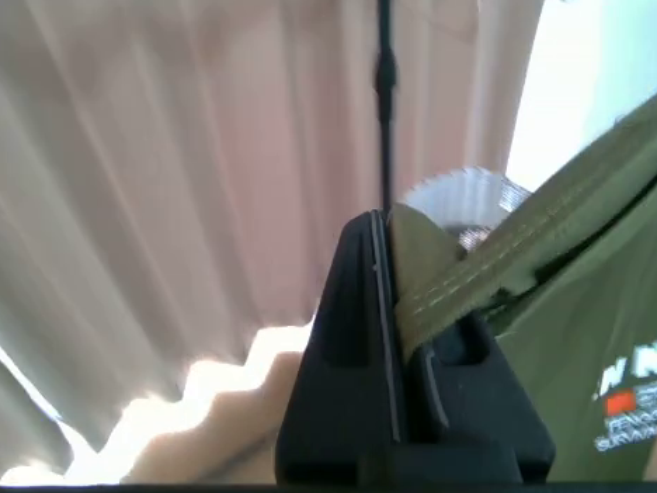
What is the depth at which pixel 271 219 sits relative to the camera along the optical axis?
93.4cm

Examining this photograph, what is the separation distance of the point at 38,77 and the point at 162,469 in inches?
32.00

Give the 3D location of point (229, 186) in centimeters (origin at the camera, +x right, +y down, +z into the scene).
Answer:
(-18.0, -11.1, 84.6)

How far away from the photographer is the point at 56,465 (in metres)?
0.95

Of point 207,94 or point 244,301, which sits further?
point 244,301

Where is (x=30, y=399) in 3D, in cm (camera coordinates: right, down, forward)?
(-53.9, 27.8, 84.3)

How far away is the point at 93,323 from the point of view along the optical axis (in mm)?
843

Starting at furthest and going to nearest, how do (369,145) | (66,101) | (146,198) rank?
(369,145)
(146,198)
(66,101)

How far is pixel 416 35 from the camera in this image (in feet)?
2.90

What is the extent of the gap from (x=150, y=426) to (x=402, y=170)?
819mm

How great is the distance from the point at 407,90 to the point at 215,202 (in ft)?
1.49

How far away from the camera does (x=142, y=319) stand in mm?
890

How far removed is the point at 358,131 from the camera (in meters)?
0.93

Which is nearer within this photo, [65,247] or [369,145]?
[65,247]

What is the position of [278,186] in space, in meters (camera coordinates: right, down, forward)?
(-0.097, -0.118, 0.903)

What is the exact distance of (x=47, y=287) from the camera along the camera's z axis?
0.76m

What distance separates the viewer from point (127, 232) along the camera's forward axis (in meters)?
0.79

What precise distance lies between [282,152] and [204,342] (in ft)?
1.50

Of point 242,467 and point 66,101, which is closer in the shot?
point 66,101

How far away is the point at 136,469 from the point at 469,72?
3.768ft

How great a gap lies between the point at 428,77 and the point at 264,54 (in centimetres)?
37.6

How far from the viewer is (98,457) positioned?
980 mm

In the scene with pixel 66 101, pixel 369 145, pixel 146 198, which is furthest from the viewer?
pixel 369 145
